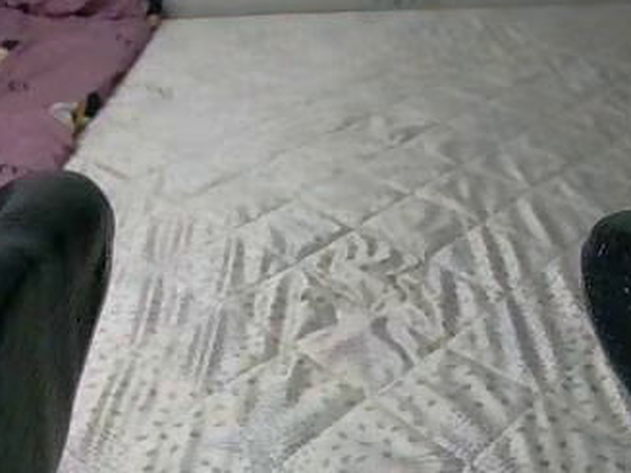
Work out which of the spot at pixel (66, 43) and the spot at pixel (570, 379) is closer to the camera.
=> The spot at pixel (570, 379)
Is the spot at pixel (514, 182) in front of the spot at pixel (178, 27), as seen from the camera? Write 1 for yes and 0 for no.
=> 1
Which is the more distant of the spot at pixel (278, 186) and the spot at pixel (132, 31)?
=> The spot at pixel (132, 31)
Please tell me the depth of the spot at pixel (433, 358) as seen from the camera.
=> Approx. 68.1 centimetres
